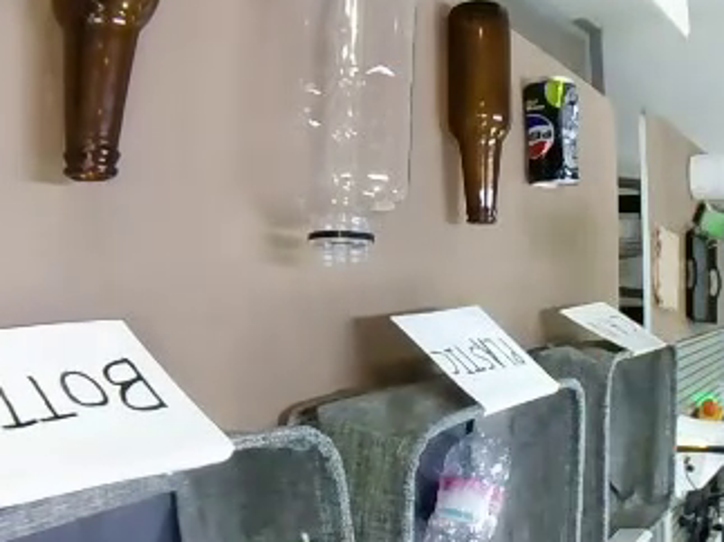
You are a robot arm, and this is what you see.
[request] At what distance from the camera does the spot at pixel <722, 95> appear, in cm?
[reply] It's about 361.0 centimetres away.
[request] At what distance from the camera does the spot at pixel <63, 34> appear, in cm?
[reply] It's about 38.1 centimetres away.
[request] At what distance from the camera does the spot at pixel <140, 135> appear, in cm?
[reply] It's about 42.5 centimetres away.
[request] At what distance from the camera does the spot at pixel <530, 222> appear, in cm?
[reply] It's about 82.8 centimetres away.
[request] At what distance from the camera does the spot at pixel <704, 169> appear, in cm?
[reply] It's about 232.6 centimetres away.
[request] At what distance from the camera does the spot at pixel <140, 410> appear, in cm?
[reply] It's about 33.4 centimetres away.
